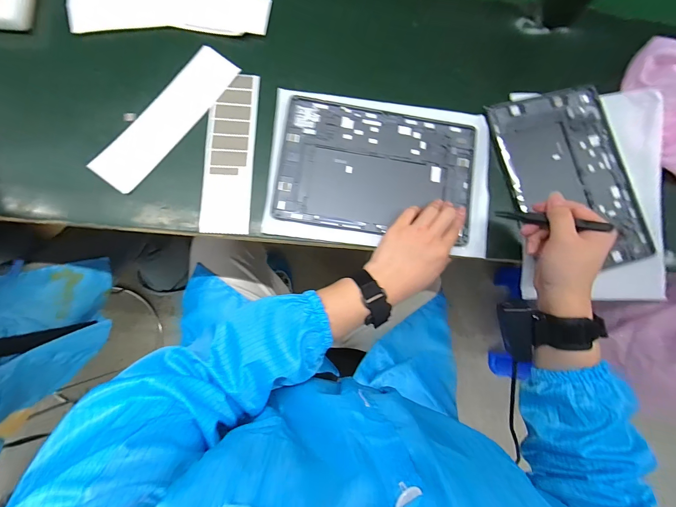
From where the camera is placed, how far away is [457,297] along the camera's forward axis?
1188 mm

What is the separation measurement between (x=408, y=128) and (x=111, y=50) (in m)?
0.412

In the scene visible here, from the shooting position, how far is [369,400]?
1.069 ft

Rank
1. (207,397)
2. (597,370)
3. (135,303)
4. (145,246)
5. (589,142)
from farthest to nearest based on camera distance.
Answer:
1. (135,303)
2. (145,246)
3. (589,142)
4. (597,370)
5. (207,397)

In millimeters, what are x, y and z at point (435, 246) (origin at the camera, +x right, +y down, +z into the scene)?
(114, -8, 377)

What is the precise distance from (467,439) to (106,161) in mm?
504

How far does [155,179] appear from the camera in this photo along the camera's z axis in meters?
0.415

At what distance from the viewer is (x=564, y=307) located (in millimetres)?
351

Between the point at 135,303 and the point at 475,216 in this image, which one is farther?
the point at 135,303

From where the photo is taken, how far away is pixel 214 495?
0.194 metres

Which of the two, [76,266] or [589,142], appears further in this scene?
[76,266]

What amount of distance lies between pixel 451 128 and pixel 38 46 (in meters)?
0.557

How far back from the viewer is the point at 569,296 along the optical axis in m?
0.346

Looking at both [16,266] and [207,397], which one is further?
[16,266]

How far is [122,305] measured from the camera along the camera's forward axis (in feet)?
3.515

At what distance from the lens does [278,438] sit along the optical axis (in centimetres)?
26.1

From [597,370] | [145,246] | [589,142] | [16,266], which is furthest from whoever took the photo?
[145,246]

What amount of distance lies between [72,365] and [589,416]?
0.765m

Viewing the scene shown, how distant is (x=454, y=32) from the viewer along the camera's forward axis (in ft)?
1.548

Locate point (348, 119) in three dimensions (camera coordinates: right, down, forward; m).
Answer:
(0.014, -0.180, 0.438)

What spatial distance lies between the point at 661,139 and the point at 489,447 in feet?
1.573

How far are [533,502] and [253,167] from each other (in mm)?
427

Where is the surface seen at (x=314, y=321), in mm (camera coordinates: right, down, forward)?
(-25, 73, 348)
